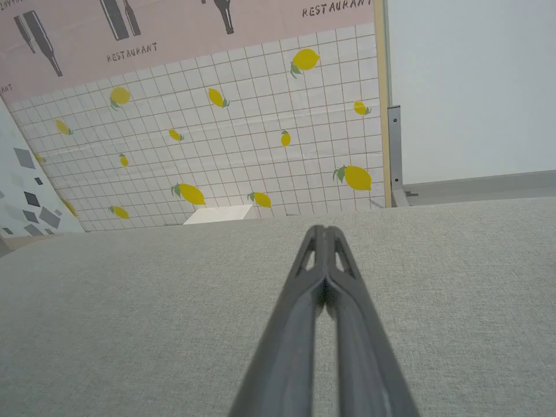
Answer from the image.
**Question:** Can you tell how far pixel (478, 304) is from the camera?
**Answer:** 21.0cm.

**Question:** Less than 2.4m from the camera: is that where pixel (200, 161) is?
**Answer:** Yes.

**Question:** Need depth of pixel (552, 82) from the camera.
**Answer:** 73.7cm.

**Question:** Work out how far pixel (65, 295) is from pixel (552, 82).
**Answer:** 124.1cm.

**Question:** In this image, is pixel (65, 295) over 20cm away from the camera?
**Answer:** Yes.

